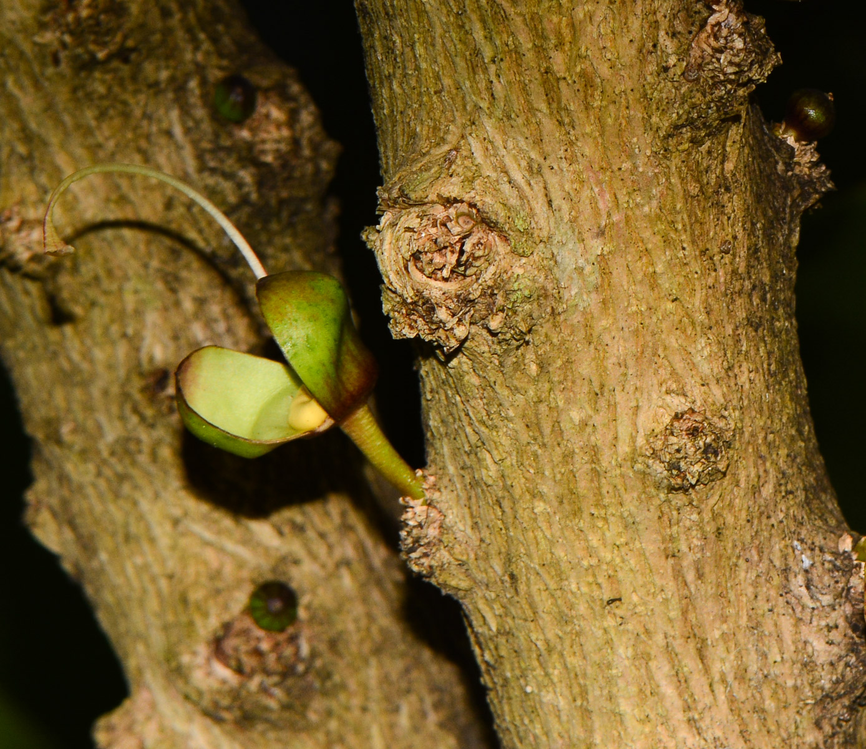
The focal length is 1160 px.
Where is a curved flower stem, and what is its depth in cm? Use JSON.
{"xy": [145, 170], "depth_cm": 17.2}
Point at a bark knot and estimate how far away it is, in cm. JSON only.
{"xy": [442, 271], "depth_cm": 14.3}
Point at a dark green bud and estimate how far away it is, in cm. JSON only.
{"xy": [809, 114], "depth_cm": 16.4}
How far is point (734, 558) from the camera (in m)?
0.16
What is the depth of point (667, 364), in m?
0.15
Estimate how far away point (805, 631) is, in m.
0.16
